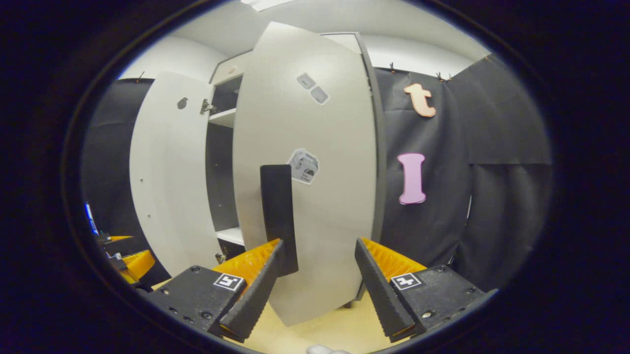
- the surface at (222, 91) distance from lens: 41 centimeters
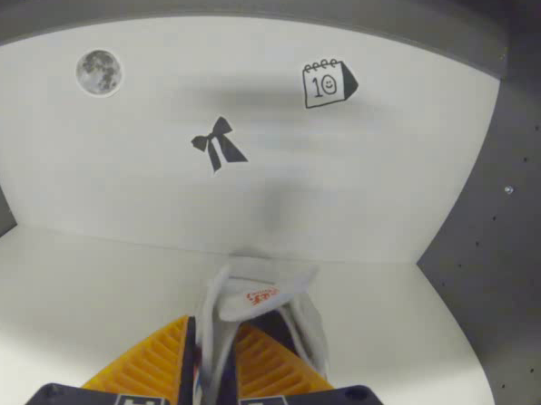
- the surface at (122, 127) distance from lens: 20 centimeters
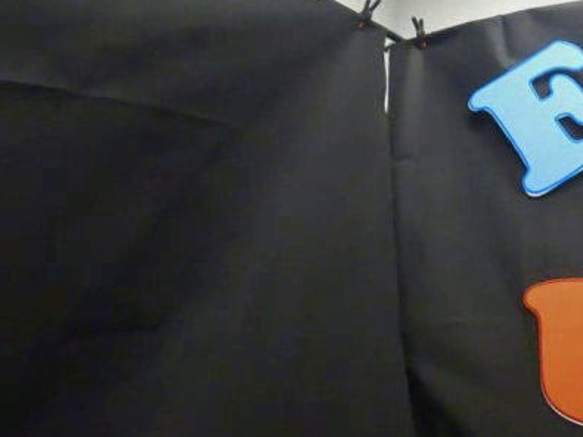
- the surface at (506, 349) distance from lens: 74 centimeters
